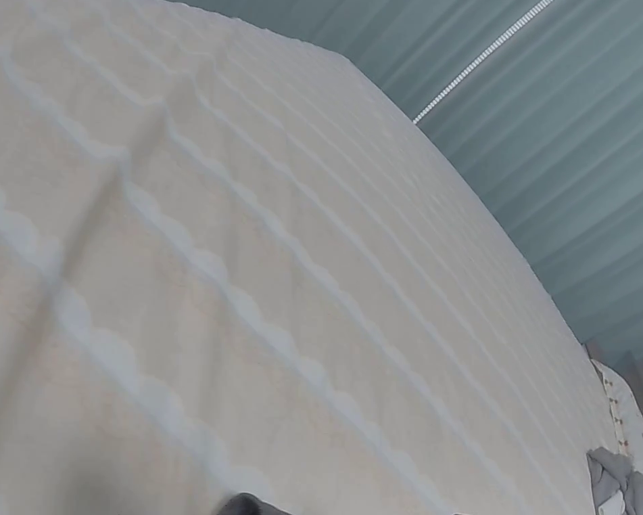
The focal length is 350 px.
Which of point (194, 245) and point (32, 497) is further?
point (194, 245)

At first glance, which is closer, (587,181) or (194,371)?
(194,371)

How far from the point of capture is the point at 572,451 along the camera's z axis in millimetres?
470

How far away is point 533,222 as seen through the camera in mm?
1413

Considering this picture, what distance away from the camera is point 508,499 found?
0.25m

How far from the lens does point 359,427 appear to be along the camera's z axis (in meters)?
0.19

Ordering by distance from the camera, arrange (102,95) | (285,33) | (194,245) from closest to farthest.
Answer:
1. (194,245)
2. (102,95)
3. (285,33)

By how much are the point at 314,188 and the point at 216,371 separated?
0.734 feet

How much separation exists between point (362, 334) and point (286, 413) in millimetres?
98

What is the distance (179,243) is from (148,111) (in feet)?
0.43

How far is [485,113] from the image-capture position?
133.5 centimetres

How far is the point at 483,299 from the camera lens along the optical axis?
0.51 m

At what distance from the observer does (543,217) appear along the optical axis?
139.2cm

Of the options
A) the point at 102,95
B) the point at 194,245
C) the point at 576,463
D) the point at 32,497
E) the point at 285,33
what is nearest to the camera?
the point at 32,497

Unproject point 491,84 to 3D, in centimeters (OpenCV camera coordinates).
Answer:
(64.5, -68.3, 128.7)

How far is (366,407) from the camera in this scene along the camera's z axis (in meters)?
0.20

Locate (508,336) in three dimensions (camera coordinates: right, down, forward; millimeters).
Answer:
(291, 108, 505)

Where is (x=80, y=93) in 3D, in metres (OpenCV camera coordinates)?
(-0.164, -0.127, 0.217)

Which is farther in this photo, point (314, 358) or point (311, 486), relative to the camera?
point (314, 358)

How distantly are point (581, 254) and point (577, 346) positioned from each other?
46.3 cm

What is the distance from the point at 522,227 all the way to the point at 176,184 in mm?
1542

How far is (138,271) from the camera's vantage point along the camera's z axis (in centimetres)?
16.1

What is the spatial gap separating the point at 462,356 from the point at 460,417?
0.08 m
